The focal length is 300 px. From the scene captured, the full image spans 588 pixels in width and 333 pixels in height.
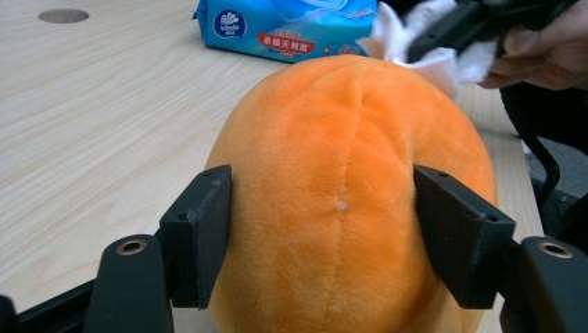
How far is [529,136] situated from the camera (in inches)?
11.34

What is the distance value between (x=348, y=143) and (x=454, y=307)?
0.052 m

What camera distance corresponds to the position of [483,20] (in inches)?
5.66

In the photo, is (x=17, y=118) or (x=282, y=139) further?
(x=17, y=118)

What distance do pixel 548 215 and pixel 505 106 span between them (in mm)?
1168

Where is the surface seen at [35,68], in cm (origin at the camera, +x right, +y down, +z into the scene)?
(-23.0, -8.7, 26.6)

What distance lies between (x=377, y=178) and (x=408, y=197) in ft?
0.037

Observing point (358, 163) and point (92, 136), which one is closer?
point (358, 163)

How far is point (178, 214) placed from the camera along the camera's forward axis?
2.62 inches

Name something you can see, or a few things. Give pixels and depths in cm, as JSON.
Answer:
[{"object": "plush", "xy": [347, 172], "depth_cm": 8.0}]

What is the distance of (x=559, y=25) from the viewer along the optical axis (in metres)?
0.171

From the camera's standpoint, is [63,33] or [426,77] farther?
[63,33]

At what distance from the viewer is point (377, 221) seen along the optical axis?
77 mm

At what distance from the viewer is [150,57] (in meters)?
0.309

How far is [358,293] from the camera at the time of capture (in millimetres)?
71

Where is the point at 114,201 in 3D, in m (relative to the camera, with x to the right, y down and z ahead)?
(-0.107, 0.021, 0.178)

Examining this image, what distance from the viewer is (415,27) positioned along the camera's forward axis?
13.9cm

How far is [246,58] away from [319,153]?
0.284 meters
